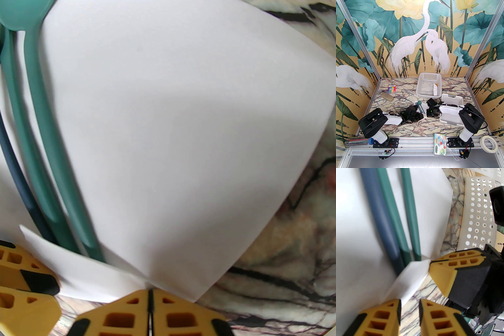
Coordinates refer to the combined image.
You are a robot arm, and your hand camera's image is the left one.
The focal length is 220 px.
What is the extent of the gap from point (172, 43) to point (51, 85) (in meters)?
0.06

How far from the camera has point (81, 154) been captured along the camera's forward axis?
0.08 metres

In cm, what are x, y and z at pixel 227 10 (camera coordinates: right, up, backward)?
(2.1, 5.3, -5.8)

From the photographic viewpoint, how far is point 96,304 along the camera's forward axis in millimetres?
107

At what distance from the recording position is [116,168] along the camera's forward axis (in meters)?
0.08

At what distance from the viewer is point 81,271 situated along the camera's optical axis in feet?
0.31

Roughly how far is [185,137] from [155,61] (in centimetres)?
2.8

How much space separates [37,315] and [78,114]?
0.09m

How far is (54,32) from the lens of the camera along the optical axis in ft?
0.25

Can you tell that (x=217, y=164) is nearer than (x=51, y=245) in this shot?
Yes

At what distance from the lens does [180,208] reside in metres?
0.08

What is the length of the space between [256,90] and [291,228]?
49 mm

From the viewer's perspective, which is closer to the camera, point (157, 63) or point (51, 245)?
point (157, 63)

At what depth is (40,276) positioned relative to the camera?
0.10m

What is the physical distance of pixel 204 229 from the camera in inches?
3.07

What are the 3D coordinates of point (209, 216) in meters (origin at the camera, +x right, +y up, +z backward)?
(0.015, -0.017, -0.076)
